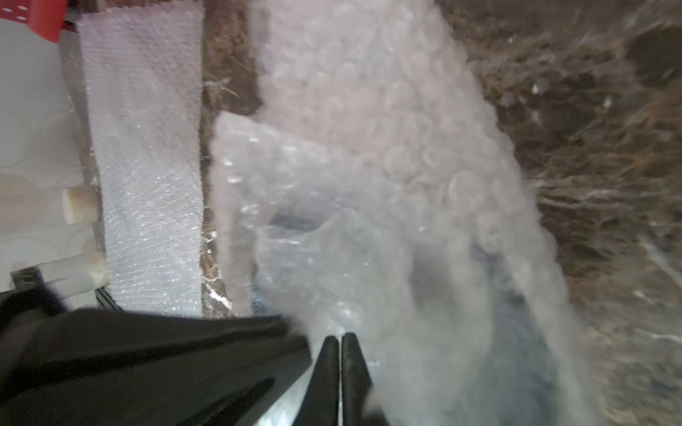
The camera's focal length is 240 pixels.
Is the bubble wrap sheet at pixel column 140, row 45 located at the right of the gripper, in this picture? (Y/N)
N
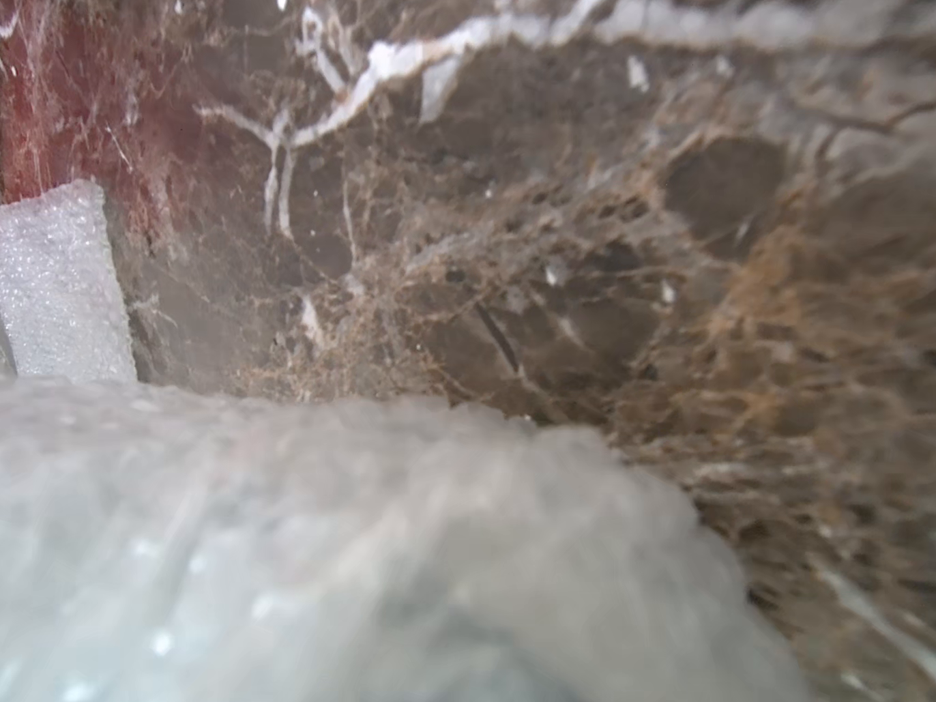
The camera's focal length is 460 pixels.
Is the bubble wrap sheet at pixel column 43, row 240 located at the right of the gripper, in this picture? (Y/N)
N
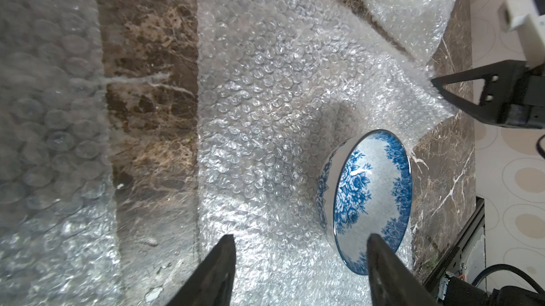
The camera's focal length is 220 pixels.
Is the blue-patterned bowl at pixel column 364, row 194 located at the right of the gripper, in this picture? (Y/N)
Y
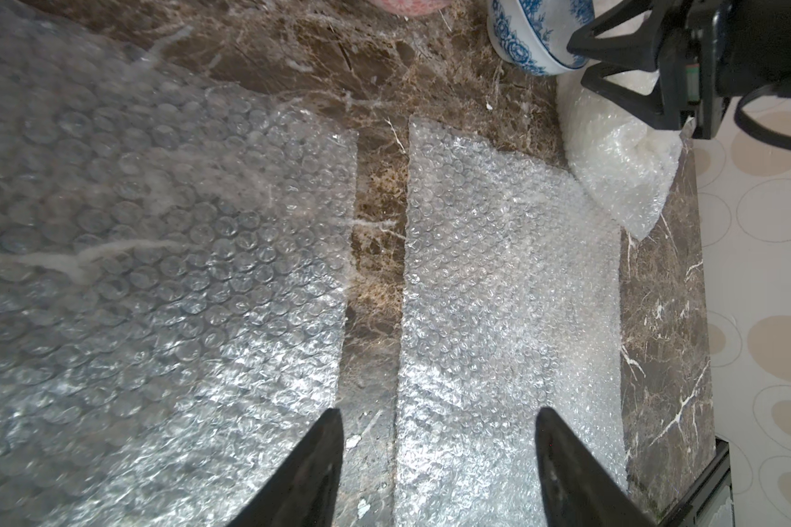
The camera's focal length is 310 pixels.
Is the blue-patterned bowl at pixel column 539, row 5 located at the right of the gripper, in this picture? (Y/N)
Y
